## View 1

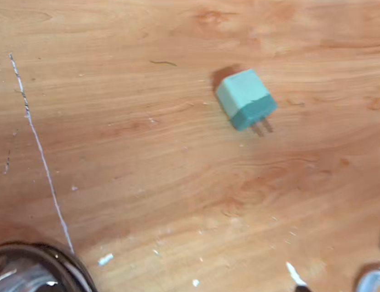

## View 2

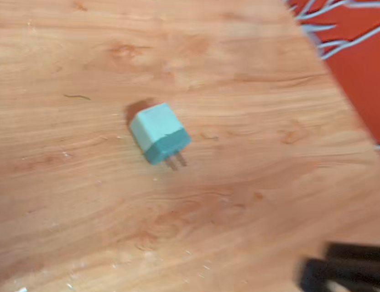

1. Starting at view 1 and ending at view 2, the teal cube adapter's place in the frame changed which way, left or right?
Left.
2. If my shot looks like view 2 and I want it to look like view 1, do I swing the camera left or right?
Left.
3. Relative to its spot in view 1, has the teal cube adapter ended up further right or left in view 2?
Left.
